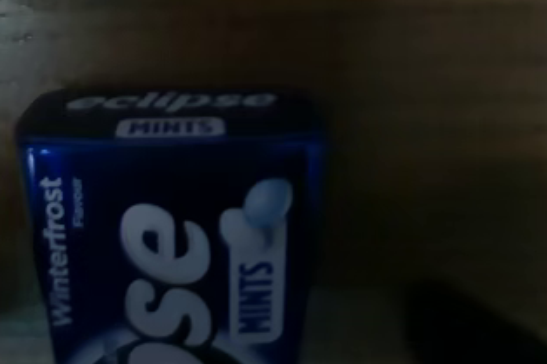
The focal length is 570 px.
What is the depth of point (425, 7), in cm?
8.7
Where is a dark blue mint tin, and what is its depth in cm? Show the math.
Position in the image: (171, 173)
Opposite edges: (35, 249), (312, 249)
Apparent size = 312 - 35 = 277 px
Actual size ~ 3.8 cm
Distance from the camera = focal length * actual size / apparent size = 570 * 3.8 / 277 = 7.8 cm
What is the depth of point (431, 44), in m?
0.088
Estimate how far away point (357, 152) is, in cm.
9.4
